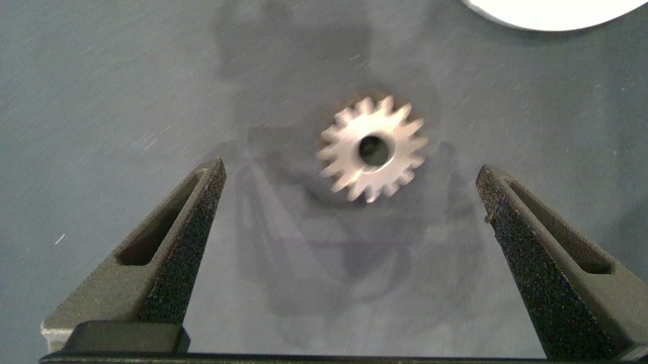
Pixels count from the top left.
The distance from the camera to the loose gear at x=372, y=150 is 5.4 in.
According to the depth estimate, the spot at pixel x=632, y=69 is 6.1 in from the camera.
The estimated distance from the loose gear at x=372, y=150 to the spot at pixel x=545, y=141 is 3.8 in.
